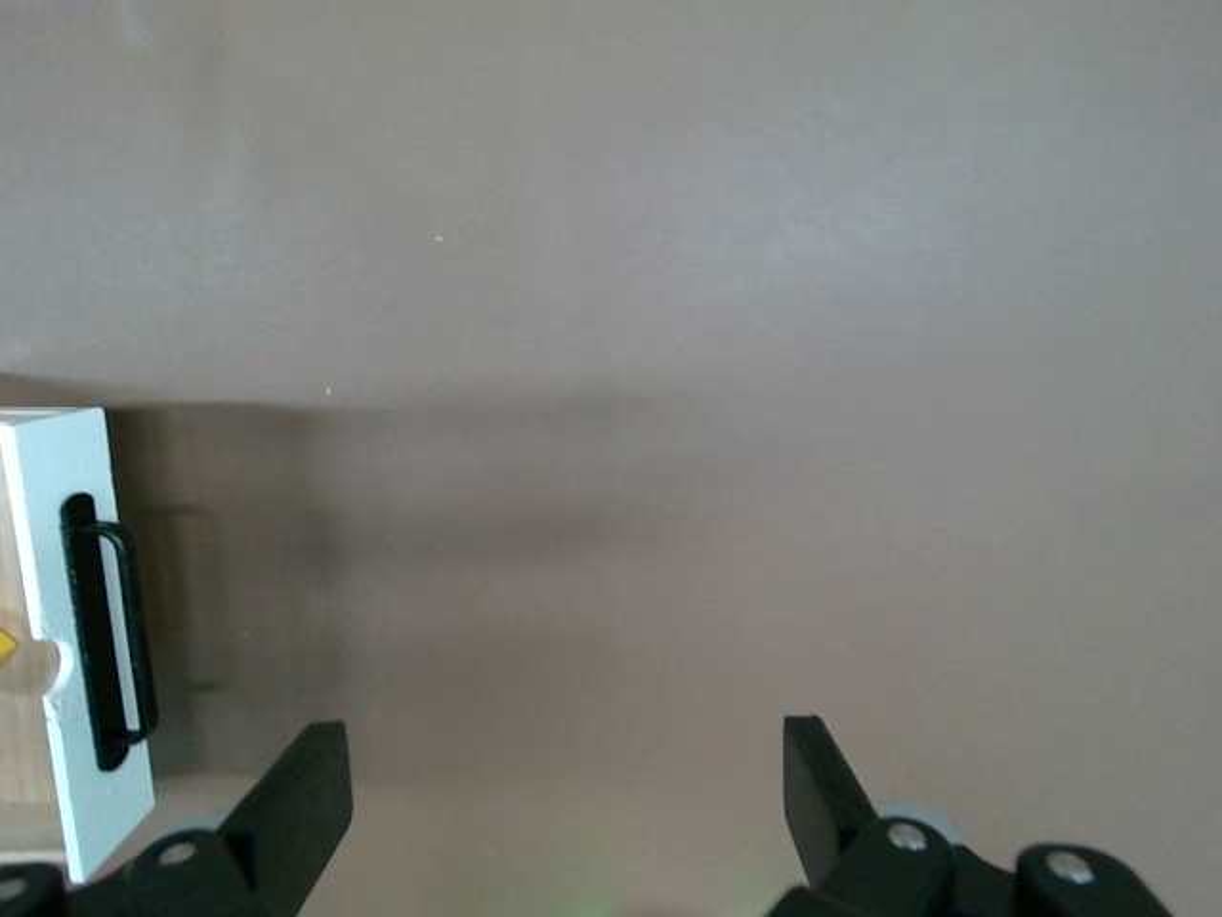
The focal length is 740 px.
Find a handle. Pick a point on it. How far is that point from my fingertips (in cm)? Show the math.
Where the fingertips would meet: pixel (567, 730), depth ≈ 16.4 cm
Handle: pixel (86, 533), depth ≈ 48.7 cm
Forward = object depth - fingertip depth = 48.7 - 16.4 = 32.3 cm
Right of the fingertips ≈ -34.1 cm
Down from the fingertips ≈ -1.2 cm
Straight-line distance = √(forward² + right² + down²) = √(32.3² + (-34.1)² + (-1.2)²) = 47.0 cm
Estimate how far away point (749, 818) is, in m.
0.646
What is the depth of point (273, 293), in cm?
59.1
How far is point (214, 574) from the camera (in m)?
0.651
